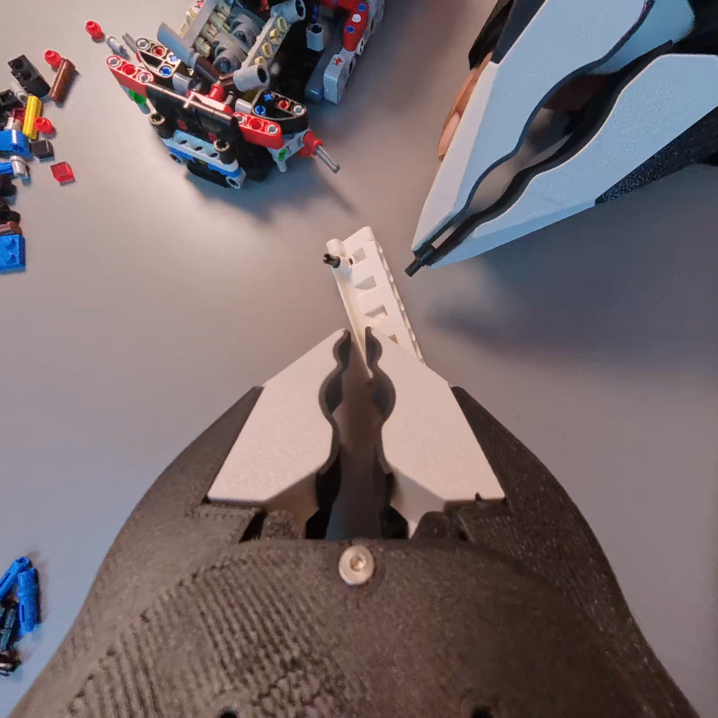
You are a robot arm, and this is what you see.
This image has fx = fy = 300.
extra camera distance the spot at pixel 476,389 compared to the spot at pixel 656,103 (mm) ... 61
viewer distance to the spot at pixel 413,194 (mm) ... 171
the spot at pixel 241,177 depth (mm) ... 157
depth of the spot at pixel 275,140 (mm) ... 142
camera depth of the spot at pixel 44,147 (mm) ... 158
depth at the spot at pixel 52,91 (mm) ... 162
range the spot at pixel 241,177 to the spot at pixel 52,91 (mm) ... 115
